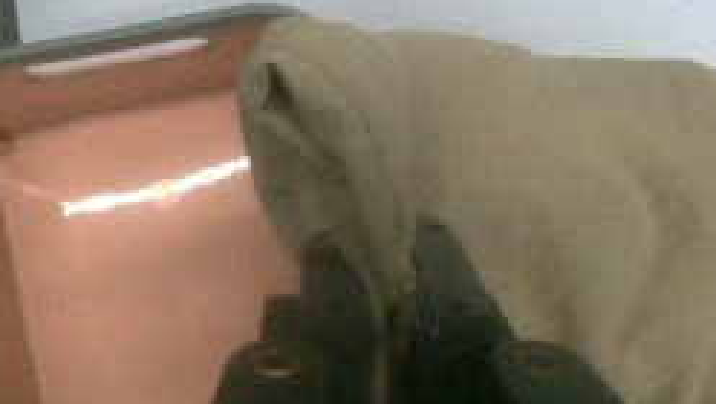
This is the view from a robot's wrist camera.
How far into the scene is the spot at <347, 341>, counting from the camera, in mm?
81 mm
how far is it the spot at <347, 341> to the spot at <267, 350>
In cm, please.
1.2 cm
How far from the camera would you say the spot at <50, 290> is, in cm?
32.0 cm
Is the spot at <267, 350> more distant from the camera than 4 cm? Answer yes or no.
yes
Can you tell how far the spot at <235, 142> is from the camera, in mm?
336 mm
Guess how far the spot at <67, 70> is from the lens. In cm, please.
27.1 cm
